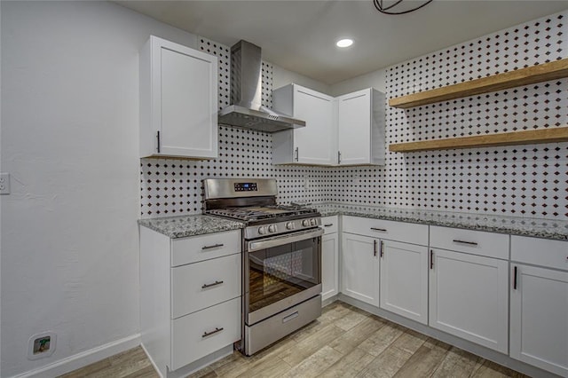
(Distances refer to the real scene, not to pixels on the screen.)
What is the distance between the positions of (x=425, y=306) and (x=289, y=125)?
199 cm

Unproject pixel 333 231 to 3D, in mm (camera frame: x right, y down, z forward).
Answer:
(499, 427, 2752)

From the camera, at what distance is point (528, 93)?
7.16 feet

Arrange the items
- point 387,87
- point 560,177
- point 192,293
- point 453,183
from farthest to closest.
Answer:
point 387,87
point 453,183
point 560,177
point 192,293

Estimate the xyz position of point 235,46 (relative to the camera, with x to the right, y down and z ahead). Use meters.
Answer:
(-0.45, -1.33, 2.54)

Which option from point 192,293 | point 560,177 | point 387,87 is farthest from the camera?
point 387,87

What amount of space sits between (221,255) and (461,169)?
89.2 inches

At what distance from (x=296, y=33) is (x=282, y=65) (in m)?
0.67

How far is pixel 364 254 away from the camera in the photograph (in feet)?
8.66

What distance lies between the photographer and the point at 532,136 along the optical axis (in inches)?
78.0

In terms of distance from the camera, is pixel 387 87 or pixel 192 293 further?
pixel 387 87

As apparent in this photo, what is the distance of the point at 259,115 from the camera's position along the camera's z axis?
7.47 ft

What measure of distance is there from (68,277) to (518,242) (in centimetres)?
299

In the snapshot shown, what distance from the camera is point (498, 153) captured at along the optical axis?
2.31 metres

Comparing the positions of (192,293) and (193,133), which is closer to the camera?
(192,293)

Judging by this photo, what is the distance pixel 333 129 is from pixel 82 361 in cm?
297

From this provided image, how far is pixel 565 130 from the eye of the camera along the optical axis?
73.7 inches

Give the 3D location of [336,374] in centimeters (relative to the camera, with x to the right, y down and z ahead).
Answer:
(35, 123, 179)

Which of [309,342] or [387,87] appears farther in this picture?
[387,87]

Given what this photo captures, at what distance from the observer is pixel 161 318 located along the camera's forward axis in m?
1.79

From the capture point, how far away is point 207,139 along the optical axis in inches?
84.9

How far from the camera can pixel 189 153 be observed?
6.78 feet

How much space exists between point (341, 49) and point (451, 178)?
5.35 feet
